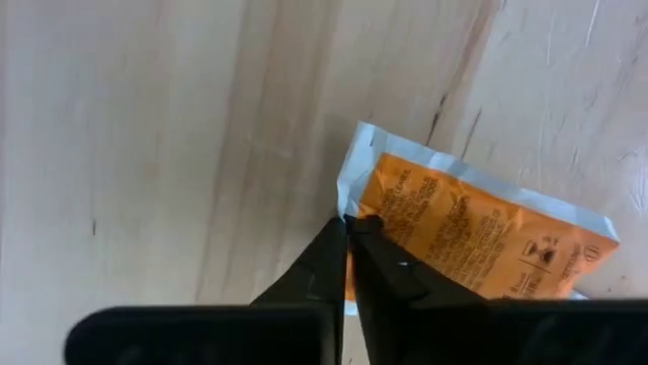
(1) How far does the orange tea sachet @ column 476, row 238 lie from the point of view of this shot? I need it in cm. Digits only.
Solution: 9.8
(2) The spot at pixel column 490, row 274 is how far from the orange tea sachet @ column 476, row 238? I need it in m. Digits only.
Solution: 0.012
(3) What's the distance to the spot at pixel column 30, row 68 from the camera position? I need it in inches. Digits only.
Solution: 3.5
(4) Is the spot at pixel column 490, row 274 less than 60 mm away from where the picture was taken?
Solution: no
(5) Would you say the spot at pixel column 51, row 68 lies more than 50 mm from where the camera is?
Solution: yes
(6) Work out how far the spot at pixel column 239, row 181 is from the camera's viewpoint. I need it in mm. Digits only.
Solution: 99
